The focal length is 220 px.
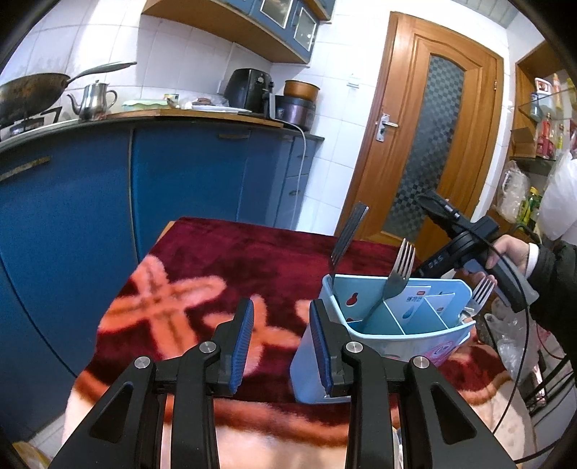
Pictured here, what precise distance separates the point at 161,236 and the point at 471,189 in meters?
1.569

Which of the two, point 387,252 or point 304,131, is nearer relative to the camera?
point 387,252

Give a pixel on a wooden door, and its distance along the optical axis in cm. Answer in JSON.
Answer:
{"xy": [432, 144], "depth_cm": 100.8}

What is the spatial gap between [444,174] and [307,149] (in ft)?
2.877

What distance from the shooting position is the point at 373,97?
1089mm

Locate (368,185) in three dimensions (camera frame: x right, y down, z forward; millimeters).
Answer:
(517, -377, 1259)

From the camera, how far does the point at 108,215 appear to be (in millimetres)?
397

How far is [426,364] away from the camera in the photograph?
61 mm

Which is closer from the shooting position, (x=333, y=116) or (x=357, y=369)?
(x=357, y=369)

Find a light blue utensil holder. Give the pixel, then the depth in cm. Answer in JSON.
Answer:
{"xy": [392, 324], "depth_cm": 15.9}

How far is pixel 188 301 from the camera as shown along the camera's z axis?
0.759 ft

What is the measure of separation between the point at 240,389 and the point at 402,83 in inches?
59.29

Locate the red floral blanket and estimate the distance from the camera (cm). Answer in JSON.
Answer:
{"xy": [224, 274], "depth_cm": 28.7}

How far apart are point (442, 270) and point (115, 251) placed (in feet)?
2.169

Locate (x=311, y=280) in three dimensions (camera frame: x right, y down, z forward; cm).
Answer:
(3.9, 4.9, 31.8)

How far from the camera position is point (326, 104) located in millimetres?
1244

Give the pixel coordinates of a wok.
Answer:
[32,92]

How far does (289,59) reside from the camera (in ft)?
3.641

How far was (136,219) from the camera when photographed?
47.9 centimetres

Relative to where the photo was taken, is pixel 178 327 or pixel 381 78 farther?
pixel 381 78

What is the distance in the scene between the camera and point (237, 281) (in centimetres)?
28.1
